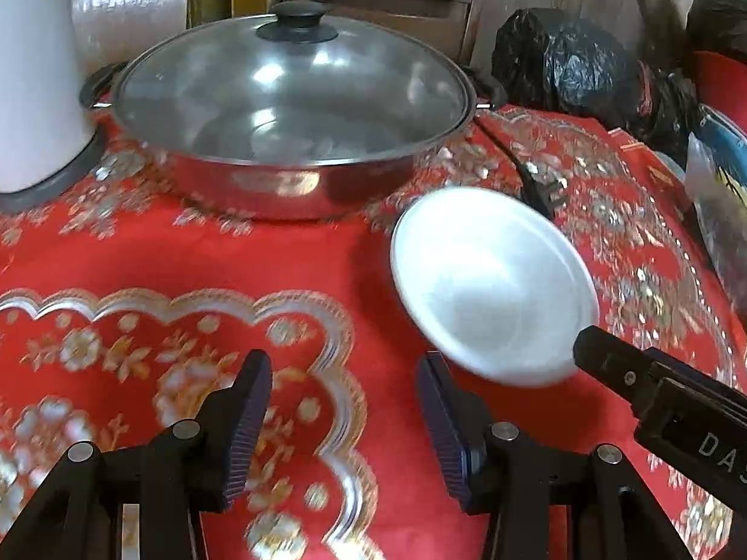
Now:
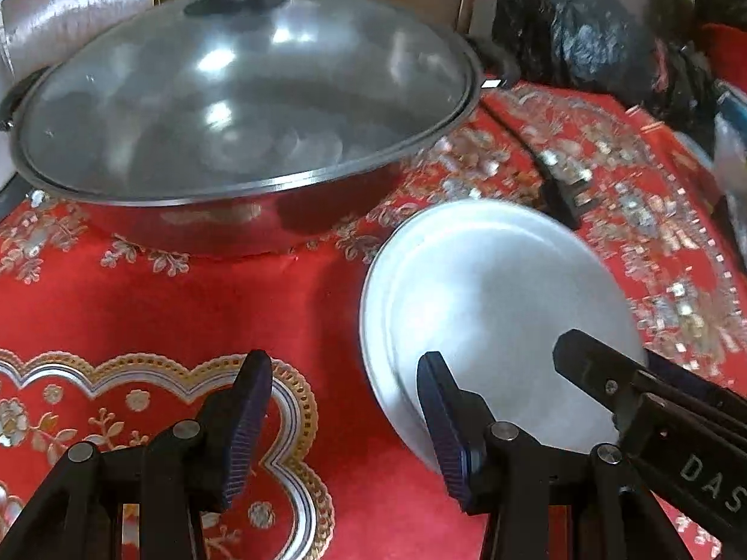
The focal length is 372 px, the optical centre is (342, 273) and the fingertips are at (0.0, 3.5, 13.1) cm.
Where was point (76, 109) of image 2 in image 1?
[157, 97]
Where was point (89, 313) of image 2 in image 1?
[163, 261]
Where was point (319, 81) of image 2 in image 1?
[352, 98]
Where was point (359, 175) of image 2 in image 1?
[384, 162]
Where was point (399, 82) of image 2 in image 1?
[414, 102]
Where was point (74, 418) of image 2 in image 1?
[148, 340]
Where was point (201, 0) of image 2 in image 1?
[266, 25]
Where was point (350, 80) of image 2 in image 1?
[376, 98]
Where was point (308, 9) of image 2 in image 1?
[346, 39]
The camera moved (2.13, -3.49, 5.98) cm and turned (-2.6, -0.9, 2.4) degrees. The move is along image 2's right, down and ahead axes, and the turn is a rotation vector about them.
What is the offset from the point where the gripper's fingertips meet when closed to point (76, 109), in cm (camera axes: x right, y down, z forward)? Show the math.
In image 1: (157, 97)
Lens distortion: too large to triangulate
Depth ≈ 16.8 cm
Right of the camera ≈ -16.3 cm
Down from the camera ≈ -10.1 cm
From the fingertips = (right, down, depth) − fingertips = (-16.3, -10.1, 16.8) − (0.0, 3.5, 13.1) = (-16.3, -13.6, 3.7) cm
Between the fingers? no
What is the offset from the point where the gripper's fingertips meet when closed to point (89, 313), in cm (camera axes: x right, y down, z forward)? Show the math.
In image 1: (163, 261)
Lens distortion: too large to triangulate
Depth ≈ 16.2 cm
Right of the camera ≈ -13.3 cm
Down from the camera ≈ 2.1 cm
From the fingertips = (right, down, depth) − fingertips = (-13.3, 2.1, 16.2) − (0.0, 3.5, 13.1) = (-13.3, -1.4, 3.1) cm
Between the fingers? no
